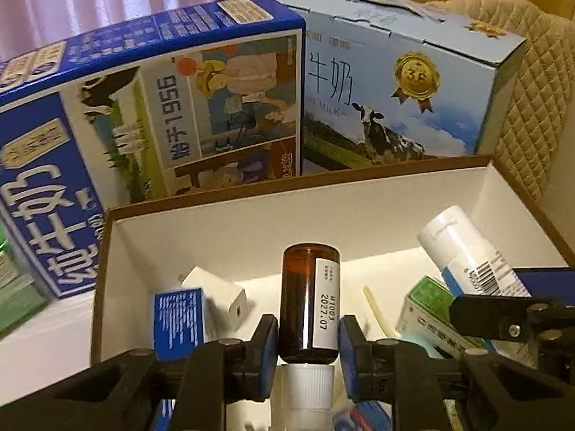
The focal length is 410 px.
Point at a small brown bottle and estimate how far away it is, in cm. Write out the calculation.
Pixel: (310, 265)
Edge pixels: (307, 363), (312, 243)
Span in the image = sqrt((312 - 307)^2 + (363 - 243)^2) = 120 px
Physical span ≈ 4.6 cm
Distance = focal length * physical span / span in the image = 410 * 4.6 / 120 = 15.7 cm
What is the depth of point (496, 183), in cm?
35.5
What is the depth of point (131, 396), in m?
0.07
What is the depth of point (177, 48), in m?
0.26
